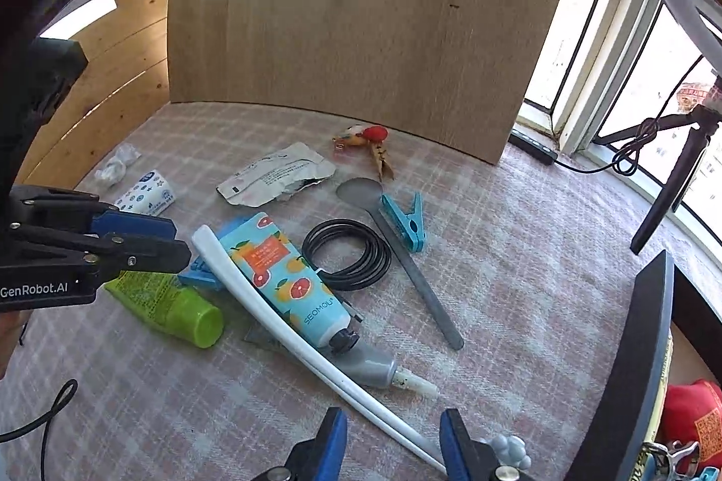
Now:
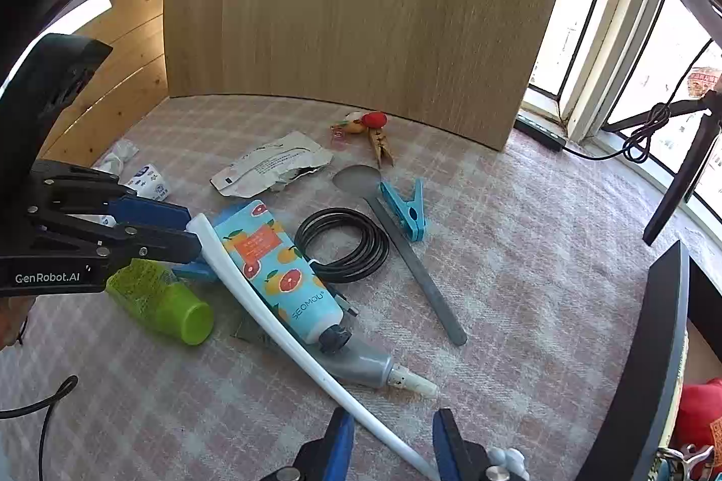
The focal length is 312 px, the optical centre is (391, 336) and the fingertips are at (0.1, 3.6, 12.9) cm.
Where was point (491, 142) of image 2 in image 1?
[486, 156]
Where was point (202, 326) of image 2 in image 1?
[213, 330]
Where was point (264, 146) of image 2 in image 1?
[269, 156]
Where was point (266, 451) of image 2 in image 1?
[276, 450]
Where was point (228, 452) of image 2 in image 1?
[238, 451]
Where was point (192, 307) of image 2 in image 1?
[203, 311]
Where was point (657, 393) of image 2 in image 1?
[641, 393]
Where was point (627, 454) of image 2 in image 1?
[614, 450]
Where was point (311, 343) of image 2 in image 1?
[322, 346]
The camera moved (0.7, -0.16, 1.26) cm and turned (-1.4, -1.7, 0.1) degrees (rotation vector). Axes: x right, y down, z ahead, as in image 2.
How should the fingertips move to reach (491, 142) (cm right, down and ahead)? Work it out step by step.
Same point in image 1: (486, 156)
Lens distortion: too large to triangulate
Depth ≈ 23.6 cm
Right of the camera ≈ 9.2 cm
Down from the camera ≈ -17.8 cm
From the fingertips = (right, down, depth) − fingertips = (9.2, -17.8, 23.6) − (0.1, 3.6, 12.9) = (9.1, -21.4, 10.7) cm
Is that point where the fingertips would close? no
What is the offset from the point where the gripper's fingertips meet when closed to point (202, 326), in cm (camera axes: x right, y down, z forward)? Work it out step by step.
Same point in image 1: (213, 330)
Lens distortion: too large to triangulate
Depth ≈ 16.3 cm
Right of the camera ≈ -11.4 cm
Down from the camera ≈ -0.6 cm
From the fingertips = (right, down, depth) − fingertips = (-11.4, -0.6, 16.3) − (0.1, 3.6, 12.9) = (-11.5, -4.2, 3.4) cm
Is that point where the fingertips would close? no
